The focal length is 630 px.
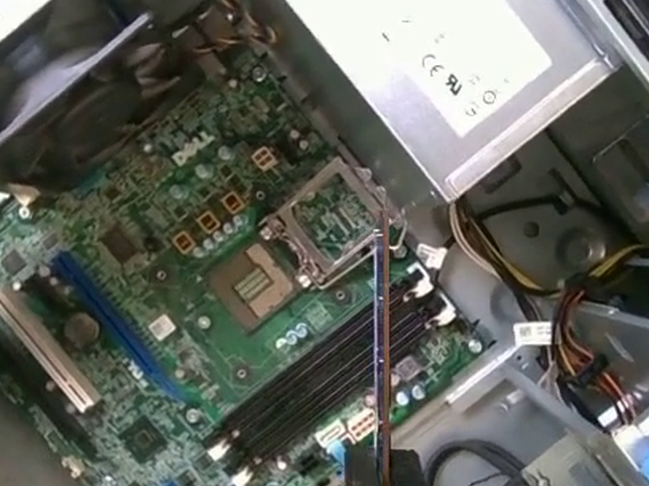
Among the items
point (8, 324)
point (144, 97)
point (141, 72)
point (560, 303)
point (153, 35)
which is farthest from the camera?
point (8, 324)

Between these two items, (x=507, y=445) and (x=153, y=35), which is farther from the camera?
(x=507, y=445)

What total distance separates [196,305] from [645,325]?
24.0 cm

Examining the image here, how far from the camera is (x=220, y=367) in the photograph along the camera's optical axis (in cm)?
37.5

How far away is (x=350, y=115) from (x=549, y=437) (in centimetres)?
23.9

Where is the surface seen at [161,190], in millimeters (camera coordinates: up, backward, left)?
(31, -375, 96)

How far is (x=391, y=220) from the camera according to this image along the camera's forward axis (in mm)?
350

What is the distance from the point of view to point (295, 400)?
369 millimetres

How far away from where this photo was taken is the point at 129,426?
375mm

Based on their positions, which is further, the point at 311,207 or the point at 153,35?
the point at 311,207

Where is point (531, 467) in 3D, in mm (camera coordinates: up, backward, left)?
(-121, -329, -111)

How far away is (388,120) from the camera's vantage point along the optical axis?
229 millimetres

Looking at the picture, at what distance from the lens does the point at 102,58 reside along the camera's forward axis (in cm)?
23.0

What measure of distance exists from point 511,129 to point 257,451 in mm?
242

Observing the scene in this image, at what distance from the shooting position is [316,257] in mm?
366

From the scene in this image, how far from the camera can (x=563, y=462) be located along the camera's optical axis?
32.8 cm

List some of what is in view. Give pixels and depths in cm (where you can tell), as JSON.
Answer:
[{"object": "CPU socket", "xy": [330, 212], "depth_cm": 37.3}, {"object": "ram", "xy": [380, 349]}]

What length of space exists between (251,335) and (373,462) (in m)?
0.230
